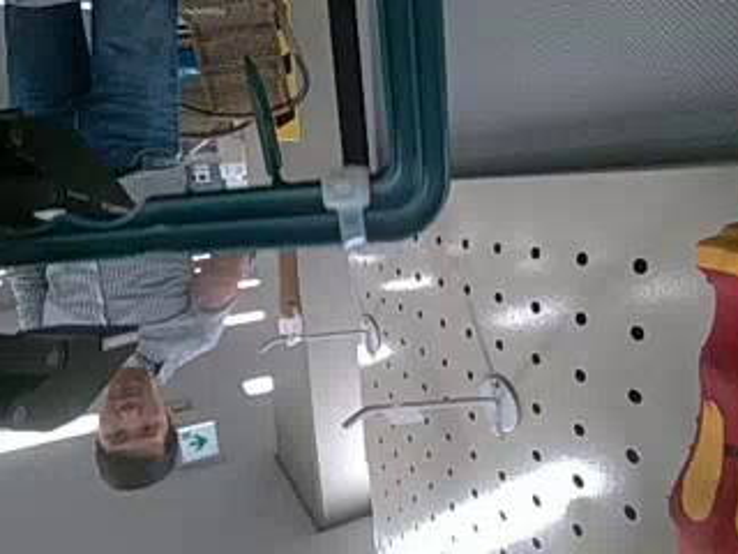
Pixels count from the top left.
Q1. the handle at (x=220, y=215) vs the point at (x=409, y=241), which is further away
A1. point at (x=409, y=241)

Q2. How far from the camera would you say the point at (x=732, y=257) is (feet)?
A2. 0.3

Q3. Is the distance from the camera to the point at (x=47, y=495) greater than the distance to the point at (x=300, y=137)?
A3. Yes.

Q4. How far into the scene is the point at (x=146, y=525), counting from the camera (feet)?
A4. 8.5

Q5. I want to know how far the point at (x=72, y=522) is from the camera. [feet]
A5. 8.5

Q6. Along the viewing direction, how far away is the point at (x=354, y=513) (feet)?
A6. 8.5

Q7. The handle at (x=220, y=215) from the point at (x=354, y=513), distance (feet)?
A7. 9.1

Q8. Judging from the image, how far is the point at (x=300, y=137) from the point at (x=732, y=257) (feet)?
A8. 7.6

